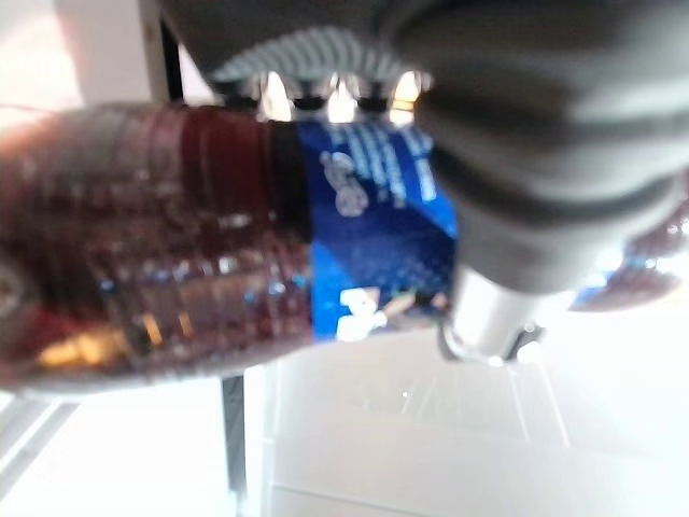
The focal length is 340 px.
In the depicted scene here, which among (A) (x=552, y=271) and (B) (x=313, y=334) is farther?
(B) (x=313, y=334)

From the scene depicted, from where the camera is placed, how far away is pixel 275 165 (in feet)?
0.260

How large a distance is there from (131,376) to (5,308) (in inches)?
1.04

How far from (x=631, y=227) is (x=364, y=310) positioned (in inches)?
2.17

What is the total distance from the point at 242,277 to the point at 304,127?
4.0 cm

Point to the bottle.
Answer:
(216, 236)

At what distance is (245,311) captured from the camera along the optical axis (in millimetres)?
77

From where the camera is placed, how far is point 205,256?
2.81 inches

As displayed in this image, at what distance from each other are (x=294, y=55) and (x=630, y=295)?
12.4cm

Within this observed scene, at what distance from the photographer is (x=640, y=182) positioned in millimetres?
49

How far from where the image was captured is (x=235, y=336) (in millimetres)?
78

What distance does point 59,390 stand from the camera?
73 mm

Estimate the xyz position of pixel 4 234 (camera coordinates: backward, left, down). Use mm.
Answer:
(-66, 68, -9)

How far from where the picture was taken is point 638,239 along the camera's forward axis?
0.102 meters

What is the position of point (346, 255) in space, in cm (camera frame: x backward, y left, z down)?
(-8.0, 0.1, -0.5)

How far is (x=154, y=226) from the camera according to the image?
0.070 metres
